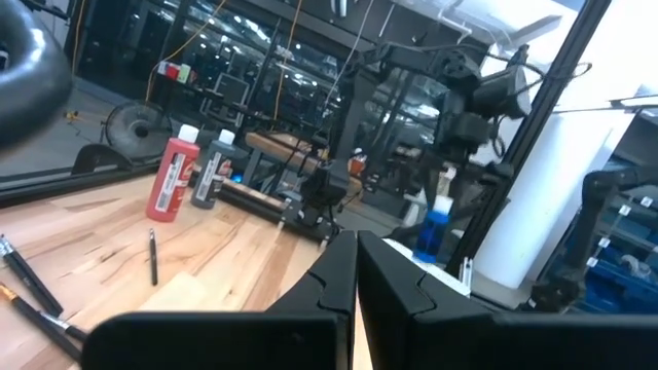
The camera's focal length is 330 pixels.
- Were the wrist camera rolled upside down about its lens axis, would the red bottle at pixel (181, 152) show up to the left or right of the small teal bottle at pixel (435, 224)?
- Right
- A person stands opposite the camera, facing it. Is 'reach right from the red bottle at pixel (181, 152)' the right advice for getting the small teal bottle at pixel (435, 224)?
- No
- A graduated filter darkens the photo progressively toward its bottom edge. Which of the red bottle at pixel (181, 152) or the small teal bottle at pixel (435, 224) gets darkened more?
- The small teal bottle
